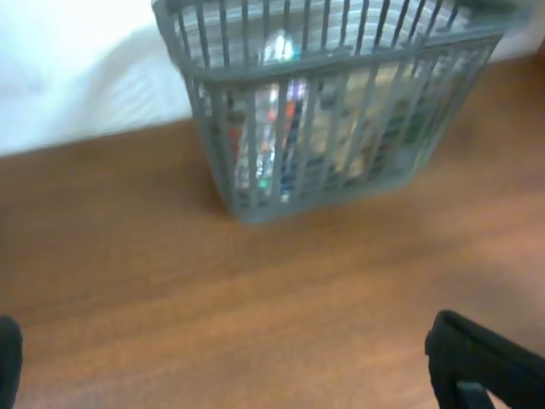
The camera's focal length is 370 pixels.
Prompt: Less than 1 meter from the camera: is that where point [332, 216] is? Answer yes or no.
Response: yes

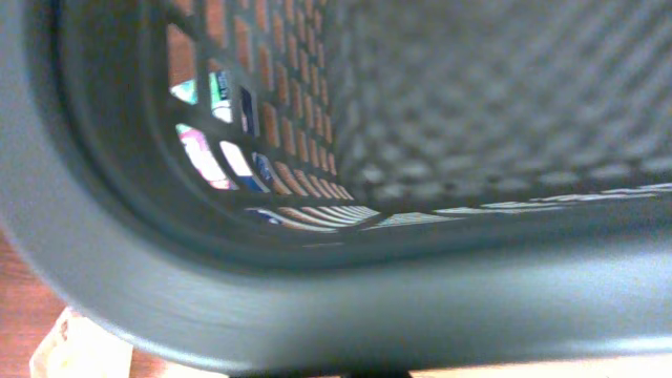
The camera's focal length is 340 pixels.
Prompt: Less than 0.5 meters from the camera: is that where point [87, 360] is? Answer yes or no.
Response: yes

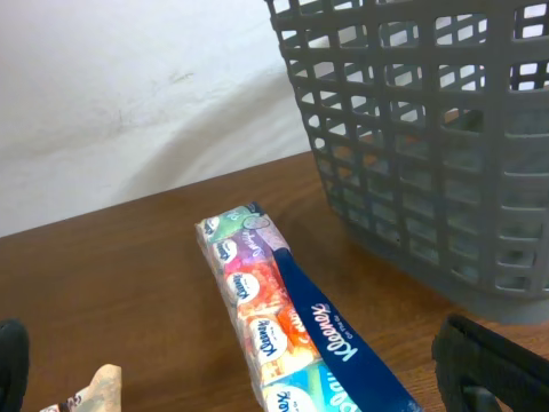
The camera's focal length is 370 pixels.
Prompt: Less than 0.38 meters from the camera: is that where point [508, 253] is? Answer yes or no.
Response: yes

